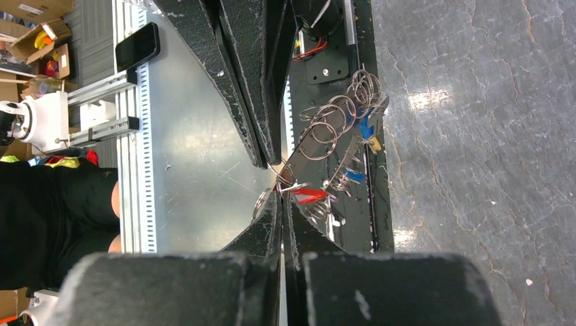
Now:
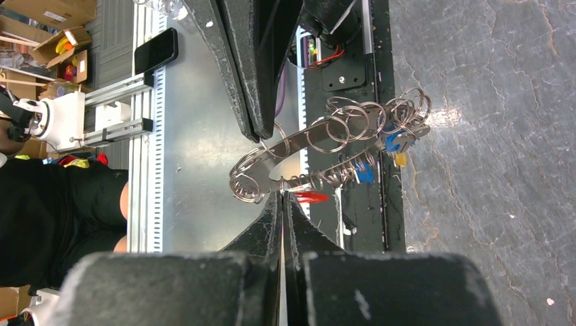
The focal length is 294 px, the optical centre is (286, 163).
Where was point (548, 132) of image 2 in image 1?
[527, 119]
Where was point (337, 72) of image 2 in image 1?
[321, 64]
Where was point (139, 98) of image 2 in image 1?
[123, 96]
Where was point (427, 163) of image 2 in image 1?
[412, 153]
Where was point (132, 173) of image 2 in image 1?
[122, 173]
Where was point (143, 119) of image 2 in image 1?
[129, 118]
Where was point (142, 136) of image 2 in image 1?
[129, 135]
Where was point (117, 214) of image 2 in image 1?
[110, 213]
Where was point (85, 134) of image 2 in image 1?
[71, 135]
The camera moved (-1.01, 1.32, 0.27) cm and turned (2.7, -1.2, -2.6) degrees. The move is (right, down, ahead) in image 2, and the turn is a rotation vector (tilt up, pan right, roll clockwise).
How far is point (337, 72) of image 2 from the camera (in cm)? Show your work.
In image 1: (321, 64)
Lens distortion: small
Corrected for the turn = (321, 64) rotated by (-2.7, 1.2, 2.6) degrees = (331, 81)
Shift in y = 81 − 72 = 9 px, too small to triangulate
Depth by eye ≈ 46.5 cm
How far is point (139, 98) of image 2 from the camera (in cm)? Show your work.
In image 1: (123, 96)
Lens distortion: small
Corrected for the turn = (123, 96) rotated by (-2.7, 1.2, 2.6) degrees = (135, 104)
Shift in y = 104 − 98 = 6 px, too small to triangulate
Depth by eye ≈ 71.4 cm
